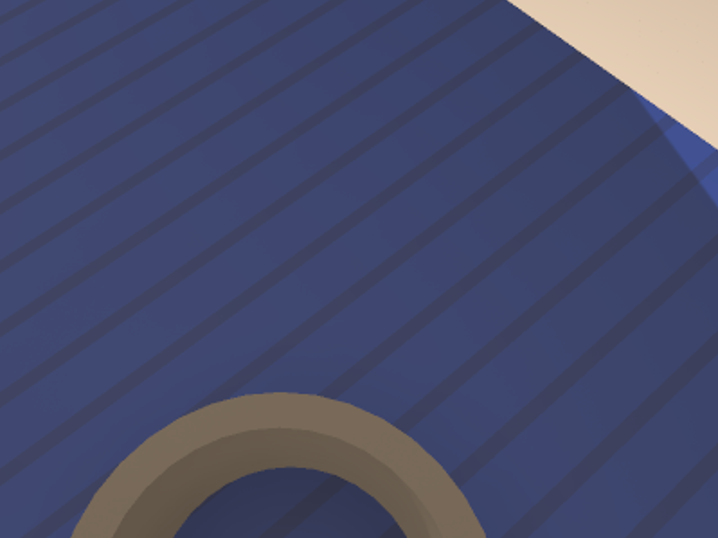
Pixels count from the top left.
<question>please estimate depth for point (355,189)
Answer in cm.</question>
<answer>Seen from the camera, point (355,189) lies at a depth of 22.6 centimetres.</answer>
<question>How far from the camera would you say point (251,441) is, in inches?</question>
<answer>Point (251,441) is at a depth of 5.7 inches.</answer>
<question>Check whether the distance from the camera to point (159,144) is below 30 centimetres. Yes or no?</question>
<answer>Yes</answer>
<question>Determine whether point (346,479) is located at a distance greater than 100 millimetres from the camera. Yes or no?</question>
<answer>Yes</answer>
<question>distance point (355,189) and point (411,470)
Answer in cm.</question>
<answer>The vector from point (355,189) to point (411,470) has a length of 11.9 centimetres.</answer>
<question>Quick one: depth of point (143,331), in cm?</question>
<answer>Seen from the camera, point (143,331) lies at a depth of 19.6 centimetres.</answer>
